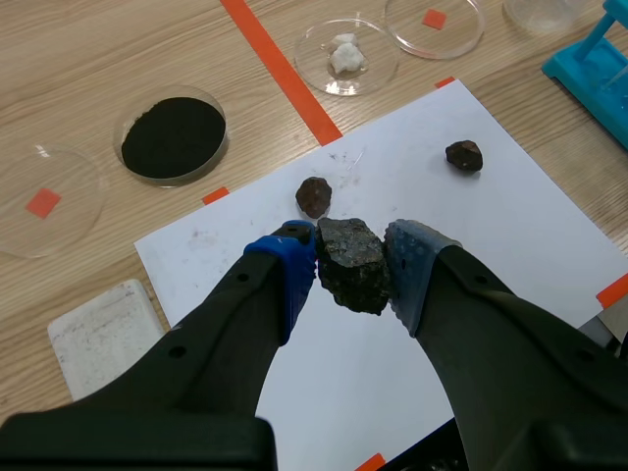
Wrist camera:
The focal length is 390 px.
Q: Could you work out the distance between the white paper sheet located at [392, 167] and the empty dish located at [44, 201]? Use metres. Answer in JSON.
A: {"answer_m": 0.271}
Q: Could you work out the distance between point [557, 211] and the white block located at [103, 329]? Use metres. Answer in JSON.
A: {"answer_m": 0.333}
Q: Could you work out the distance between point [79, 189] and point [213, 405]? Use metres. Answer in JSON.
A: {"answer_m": 0.283}
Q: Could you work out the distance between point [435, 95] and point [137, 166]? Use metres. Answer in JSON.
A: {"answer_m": 0.254}
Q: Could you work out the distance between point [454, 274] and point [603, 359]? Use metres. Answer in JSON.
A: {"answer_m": 0.039}
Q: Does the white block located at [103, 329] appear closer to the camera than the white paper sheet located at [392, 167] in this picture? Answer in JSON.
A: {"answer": true}
